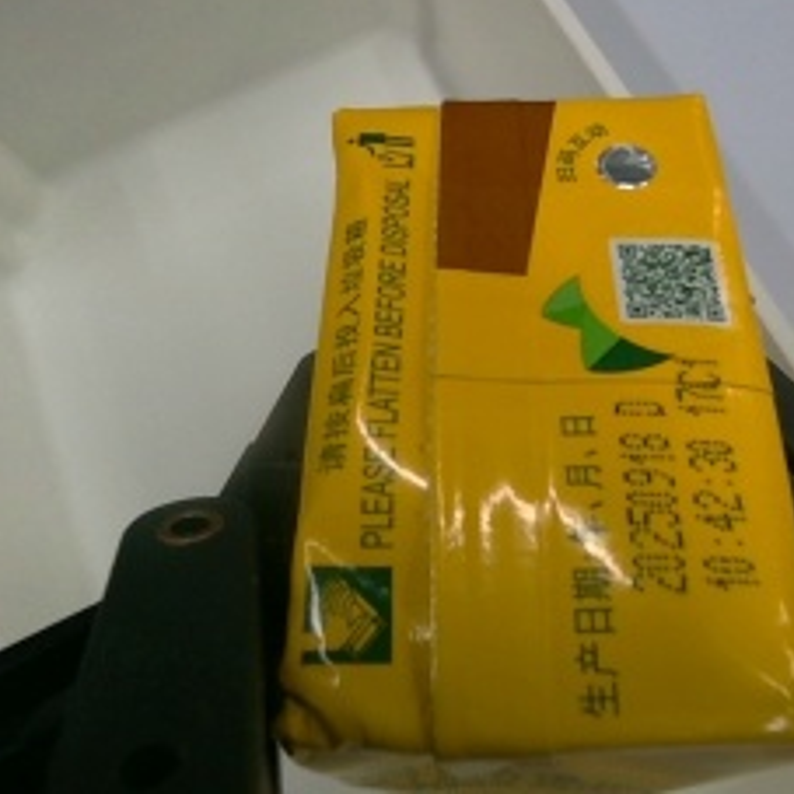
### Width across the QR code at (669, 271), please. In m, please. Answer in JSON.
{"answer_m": 0.011}

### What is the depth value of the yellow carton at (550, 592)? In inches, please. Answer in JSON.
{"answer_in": 2.6}

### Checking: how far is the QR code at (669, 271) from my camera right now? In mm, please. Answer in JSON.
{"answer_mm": 81}

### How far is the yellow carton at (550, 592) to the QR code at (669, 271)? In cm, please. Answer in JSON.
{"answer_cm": 3.6}

